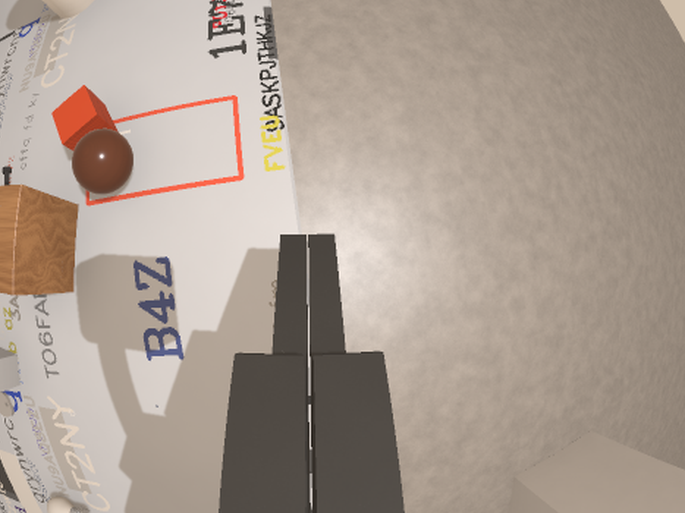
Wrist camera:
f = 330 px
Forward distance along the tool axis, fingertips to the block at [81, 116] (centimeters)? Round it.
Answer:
6
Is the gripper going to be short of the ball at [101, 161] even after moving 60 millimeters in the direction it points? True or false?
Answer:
False.
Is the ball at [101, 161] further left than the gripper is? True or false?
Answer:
True.
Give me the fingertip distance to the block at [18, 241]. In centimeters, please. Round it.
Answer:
15
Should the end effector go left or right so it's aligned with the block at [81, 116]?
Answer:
left
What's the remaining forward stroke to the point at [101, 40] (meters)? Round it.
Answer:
0.15
